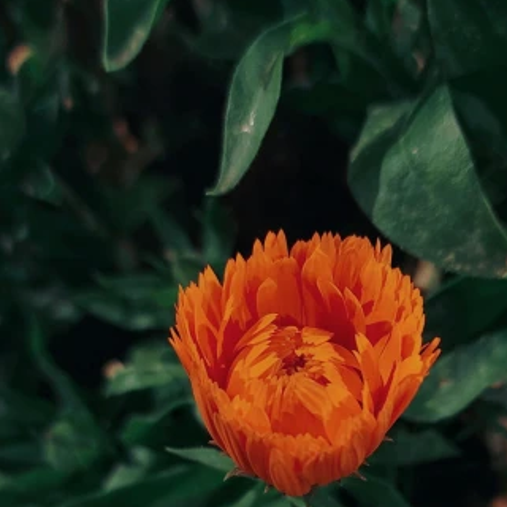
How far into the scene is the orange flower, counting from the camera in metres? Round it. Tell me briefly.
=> The orange flower lies at roughly 0.43 m from the camera.
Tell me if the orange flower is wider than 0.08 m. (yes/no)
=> No.
